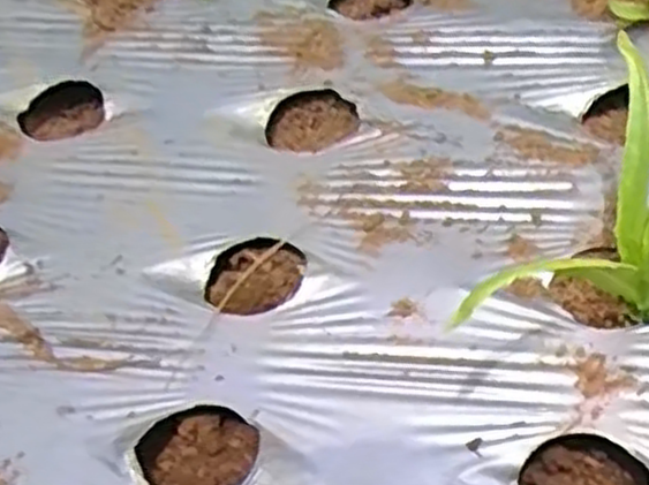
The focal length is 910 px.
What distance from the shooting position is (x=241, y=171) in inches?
30.22

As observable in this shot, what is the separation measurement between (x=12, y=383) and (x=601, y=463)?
0.415 metres

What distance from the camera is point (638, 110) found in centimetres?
54.9

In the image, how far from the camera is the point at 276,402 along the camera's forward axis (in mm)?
631

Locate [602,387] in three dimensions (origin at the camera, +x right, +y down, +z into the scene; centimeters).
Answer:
(18.2, 9.5, 57.6)

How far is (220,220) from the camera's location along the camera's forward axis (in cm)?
73.9

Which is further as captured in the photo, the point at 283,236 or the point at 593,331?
the point at 283,236

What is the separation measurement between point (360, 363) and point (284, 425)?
0.067 m

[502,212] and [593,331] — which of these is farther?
[502,212]

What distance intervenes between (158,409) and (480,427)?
0.220 meters

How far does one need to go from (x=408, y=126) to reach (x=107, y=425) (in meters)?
0.333

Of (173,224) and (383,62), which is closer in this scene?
(173,224)

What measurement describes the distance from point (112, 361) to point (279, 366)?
12.2 centimetres

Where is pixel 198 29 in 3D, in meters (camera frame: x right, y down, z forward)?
(-0.113, -0.197, 0.899)

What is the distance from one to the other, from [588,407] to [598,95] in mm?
293

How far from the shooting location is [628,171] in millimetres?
557

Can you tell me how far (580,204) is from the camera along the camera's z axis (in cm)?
67.4

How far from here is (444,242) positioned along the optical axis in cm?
67.8

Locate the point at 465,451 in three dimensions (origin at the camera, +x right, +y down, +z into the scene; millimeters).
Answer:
(90, 134, 573)

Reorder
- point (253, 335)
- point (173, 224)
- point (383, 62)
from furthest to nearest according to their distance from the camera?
point (383, 62)
point (173, 224)
point (253, 335)

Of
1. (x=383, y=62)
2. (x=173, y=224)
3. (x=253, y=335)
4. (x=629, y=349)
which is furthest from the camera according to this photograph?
(x=383, y=62)

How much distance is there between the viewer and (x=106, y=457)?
2.053ft

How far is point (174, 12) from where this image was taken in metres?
0.925
